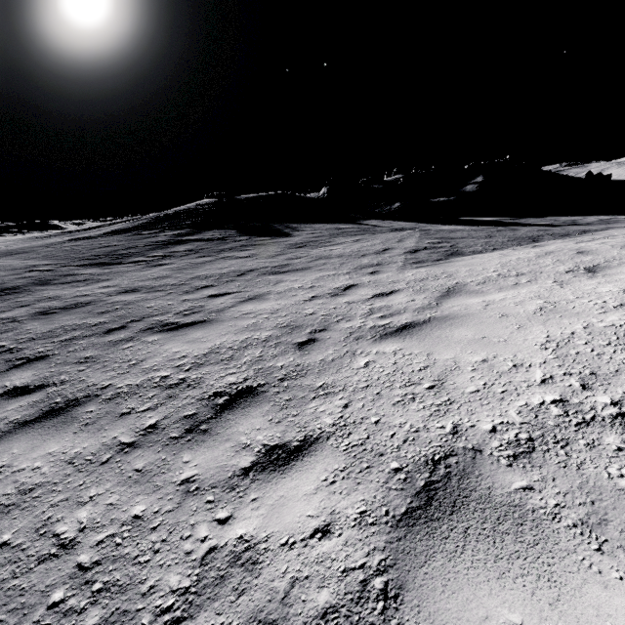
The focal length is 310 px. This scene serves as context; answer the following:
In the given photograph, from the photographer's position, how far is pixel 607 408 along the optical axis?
83.0 inches

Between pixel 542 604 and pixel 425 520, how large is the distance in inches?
21.8

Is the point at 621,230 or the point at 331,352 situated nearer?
the point at 331,352

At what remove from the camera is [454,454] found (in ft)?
6.87

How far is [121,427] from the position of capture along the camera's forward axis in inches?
125

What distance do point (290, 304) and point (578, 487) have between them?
16.7 ft

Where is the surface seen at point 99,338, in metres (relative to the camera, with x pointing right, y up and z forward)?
(-3.92, -0.47, 5.73)

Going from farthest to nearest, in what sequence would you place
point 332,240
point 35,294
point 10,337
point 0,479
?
point 332,240 > point 35,294 > point 10,337 > point 0,479

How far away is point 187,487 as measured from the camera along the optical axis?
7.79 feet

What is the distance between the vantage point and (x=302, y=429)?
109 inches

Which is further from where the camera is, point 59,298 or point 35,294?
point 35,294

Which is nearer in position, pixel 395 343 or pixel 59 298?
pixel 395 343

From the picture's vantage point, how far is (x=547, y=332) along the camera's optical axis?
10.4 feet

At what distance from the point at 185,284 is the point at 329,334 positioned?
5.98 metres

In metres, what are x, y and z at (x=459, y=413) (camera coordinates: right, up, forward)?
(1.15, -0.79, 2.44)

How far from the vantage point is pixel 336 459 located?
7.65 ft

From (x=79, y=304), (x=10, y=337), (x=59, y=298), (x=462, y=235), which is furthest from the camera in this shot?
(x=462, y=235)

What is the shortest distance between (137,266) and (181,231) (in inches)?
292

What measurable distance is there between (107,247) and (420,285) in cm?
1610

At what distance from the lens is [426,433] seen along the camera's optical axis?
2.34 m

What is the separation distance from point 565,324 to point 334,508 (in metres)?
2.98

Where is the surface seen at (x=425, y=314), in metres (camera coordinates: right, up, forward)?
(1.62, -0.03, 4.48)

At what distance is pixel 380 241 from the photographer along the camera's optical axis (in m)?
11.8
